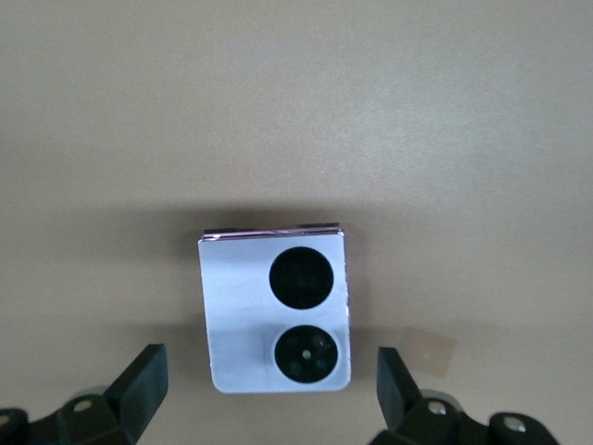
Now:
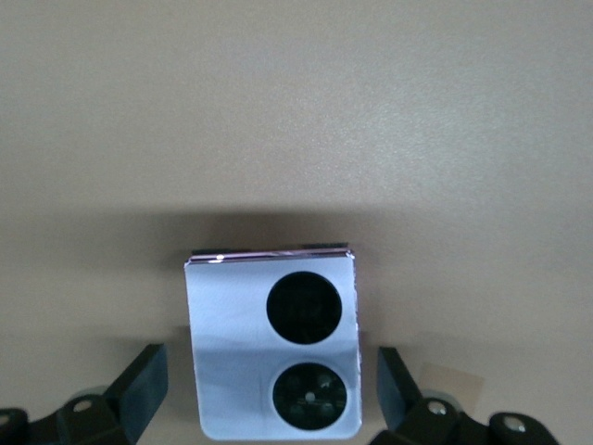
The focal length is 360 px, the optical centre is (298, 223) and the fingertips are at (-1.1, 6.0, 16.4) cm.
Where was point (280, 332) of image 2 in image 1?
[280, 299]
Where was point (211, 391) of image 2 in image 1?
[222, 351]
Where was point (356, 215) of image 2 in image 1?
[346, 199]
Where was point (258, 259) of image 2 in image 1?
[261, 236]
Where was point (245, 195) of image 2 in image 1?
[249, 181]
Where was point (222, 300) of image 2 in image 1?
[231, 272]
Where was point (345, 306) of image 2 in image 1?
[336, 276]
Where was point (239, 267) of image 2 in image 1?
[245, 243]
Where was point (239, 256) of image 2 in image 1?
[245, 234]
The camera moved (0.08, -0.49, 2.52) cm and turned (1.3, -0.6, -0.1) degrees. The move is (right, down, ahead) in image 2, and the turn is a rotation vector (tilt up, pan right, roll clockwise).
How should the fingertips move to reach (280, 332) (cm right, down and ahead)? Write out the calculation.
Match in image 1: (280, 299)
Lens distortion: small
Corrected for the turn = (280, 299) rotated by (-1.3, 0.6, 0.1) degrees = (284, 308)
Disparity in y = 308 − 332 = -24 px
Pixels from centre = 308 − 223 = 85 px
Depth = (focal length × move down − pixels from centre × move ahead) / disparity = (360 × (-0.49) − 85 × 2.52) / (-24) = (-176.4 − 214.2) / (-24) = -390.6 / (-24) = 16.3 cm
Right of the camera = (x − centre x) × depth / focal length = (280 − 298) × 16.3 / 360 = -0.8 cm
Down from the camera = (y − centre y) × depth / focal length = (332 − 223) × 16.3 / 360 = 4.9 cm
Offset = (right, down, depth) − fingertips = (-0.8, 4.9, 16.3) − (-1.1, 6.0, 16.4) = (0.3, -1.1, -0.1) cm
Between the fingers? maybe
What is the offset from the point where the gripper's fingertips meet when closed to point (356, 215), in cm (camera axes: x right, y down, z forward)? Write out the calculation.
Match in image 1: (346, 199)
Lens distortion: small
Corrected for the turn = (346, 199) rotated by (-1.3, 0.6, 0.1) degrees = (350, 207)
Disparity in y = 207 − 215 = -8 px, too small to triangulate
Depth ≈ 16.5 cm
Right of the camera = (x − centre x) × depth / focal length = (356 − 298) × 16.5 / 360 = 2.7 cm
Down from the camera = (y − centre y) × depth / focal length = (215 − 223) × 16.5 / 360 = -0.4 cm
Offset = (right, down, depth) − fingertips = (2.7, -0.4, 16.5) − (-1.1, 6.0, 16.4) = (3.8, -6.4, 0.1) cm
Between the fingers? no
